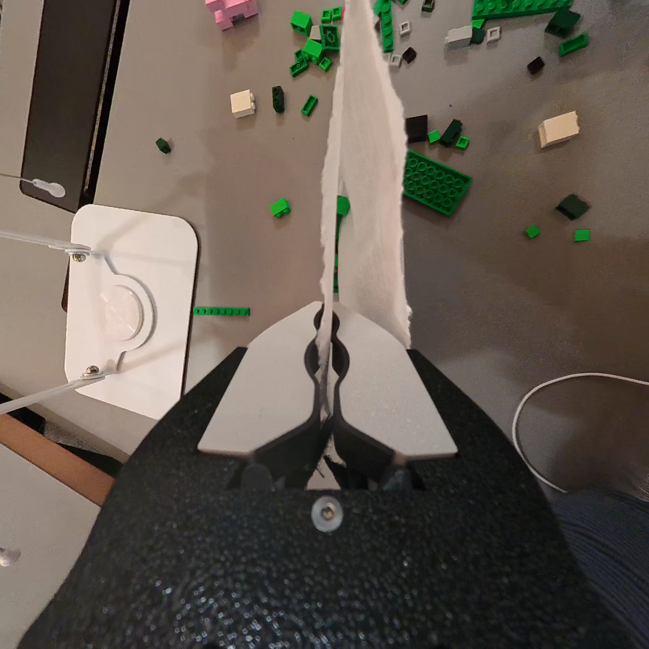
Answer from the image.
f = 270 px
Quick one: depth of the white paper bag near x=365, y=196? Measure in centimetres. about 10.2 cm
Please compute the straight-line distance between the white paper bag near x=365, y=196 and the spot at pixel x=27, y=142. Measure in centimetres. about 46.1 cm
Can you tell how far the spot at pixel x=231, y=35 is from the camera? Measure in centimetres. about 25.5 cm
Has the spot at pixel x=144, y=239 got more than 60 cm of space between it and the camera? no
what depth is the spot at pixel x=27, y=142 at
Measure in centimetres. about 32.4 cm
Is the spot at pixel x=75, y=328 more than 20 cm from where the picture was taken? yes
